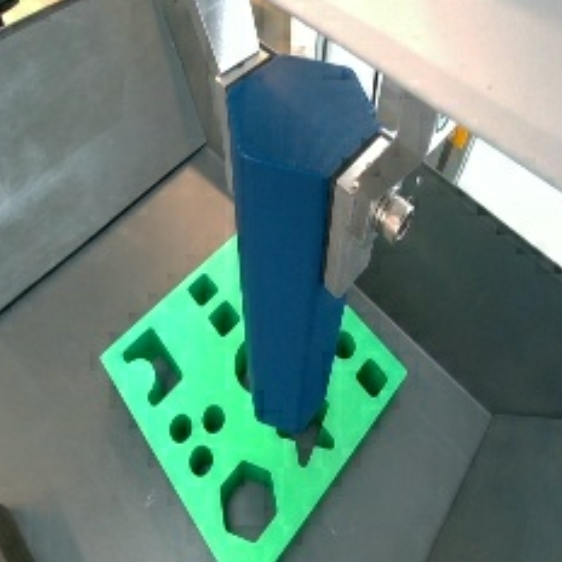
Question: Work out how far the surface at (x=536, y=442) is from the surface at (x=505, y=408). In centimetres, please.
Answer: 4.5 cm

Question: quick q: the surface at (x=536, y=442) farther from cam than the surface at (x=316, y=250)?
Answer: yes

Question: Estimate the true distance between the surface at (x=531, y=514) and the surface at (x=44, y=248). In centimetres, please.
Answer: 58.0 cm

